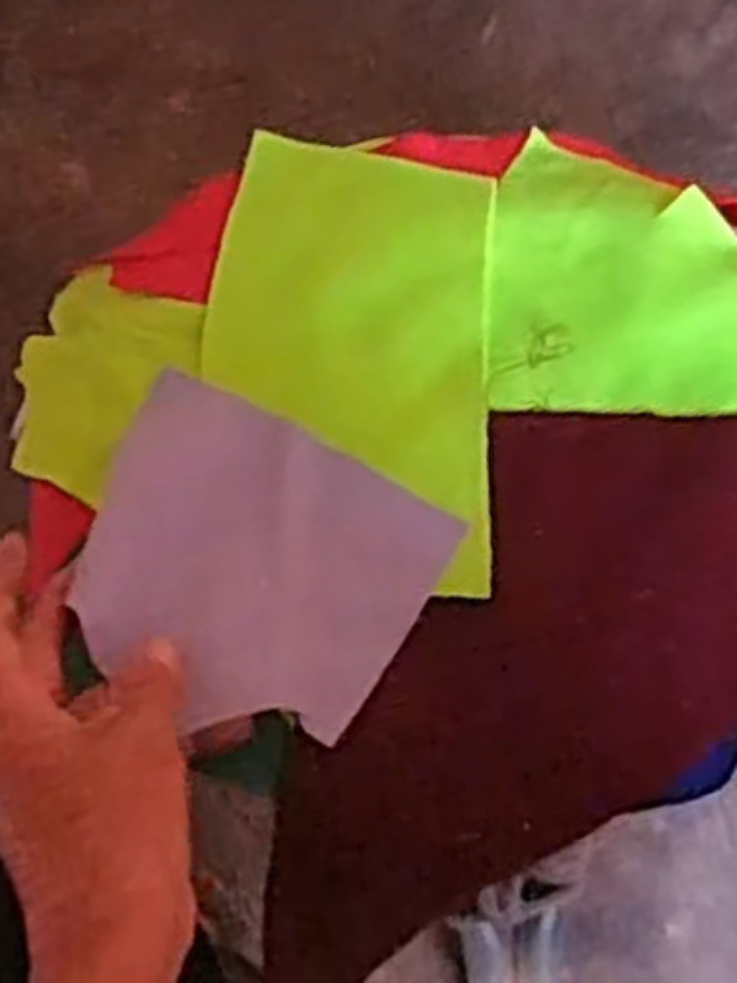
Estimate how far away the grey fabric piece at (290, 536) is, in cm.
47.7
